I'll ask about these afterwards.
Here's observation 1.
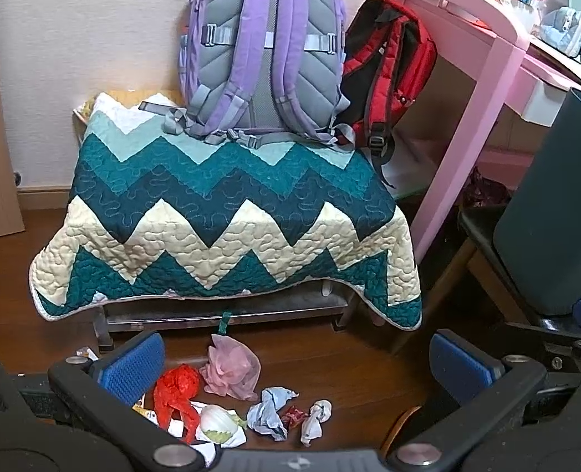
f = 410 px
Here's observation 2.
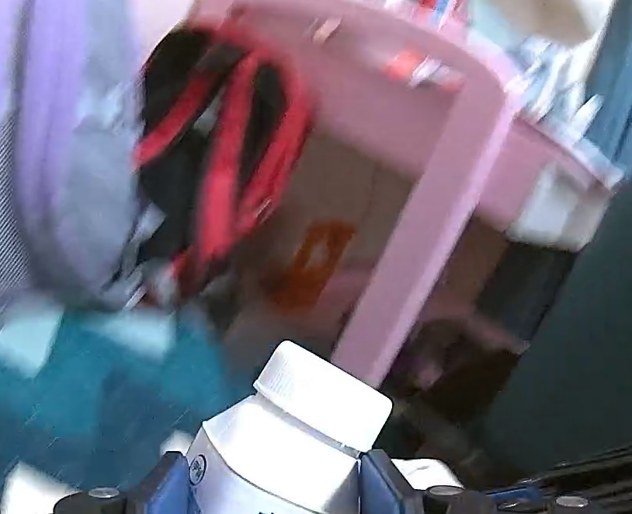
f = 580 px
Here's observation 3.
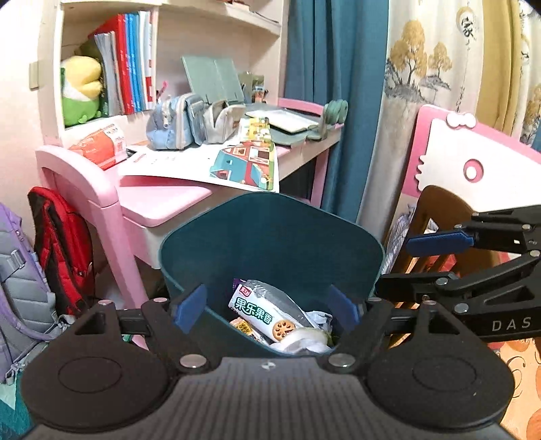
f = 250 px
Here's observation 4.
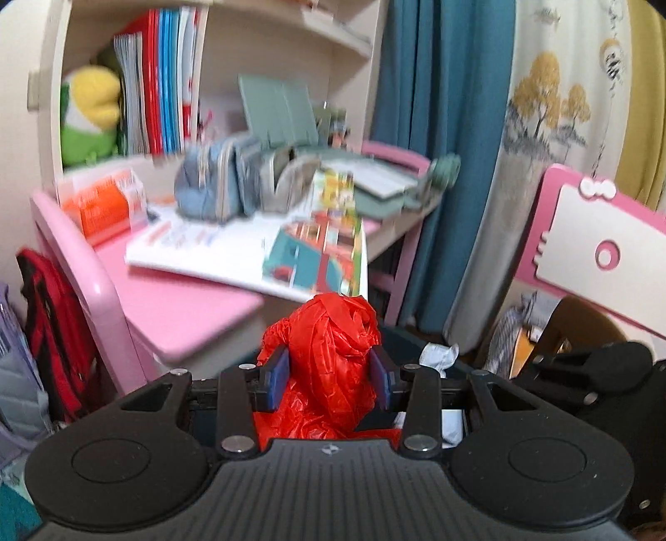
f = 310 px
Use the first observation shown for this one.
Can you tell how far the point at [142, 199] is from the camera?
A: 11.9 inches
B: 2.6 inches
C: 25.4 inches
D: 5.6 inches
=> C
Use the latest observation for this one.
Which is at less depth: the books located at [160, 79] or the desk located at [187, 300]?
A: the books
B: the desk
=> B
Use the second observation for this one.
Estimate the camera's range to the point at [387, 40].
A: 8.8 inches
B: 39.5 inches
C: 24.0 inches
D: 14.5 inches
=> C
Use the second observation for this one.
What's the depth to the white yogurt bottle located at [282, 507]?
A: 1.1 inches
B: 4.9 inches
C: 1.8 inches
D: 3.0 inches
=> B
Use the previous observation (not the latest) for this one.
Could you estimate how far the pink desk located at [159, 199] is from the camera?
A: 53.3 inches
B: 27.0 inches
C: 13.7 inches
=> C
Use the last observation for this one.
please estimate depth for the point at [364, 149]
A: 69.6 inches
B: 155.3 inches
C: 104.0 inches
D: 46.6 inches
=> D
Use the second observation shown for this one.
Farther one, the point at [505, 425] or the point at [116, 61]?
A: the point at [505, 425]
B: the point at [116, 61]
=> B
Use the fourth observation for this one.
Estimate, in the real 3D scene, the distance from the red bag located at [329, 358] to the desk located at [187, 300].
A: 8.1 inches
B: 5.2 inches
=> A
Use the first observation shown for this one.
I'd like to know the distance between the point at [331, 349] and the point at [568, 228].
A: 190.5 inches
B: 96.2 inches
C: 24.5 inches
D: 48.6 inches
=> C
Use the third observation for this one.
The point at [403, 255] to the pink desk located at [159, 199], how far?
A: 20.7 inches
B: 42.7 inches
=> A
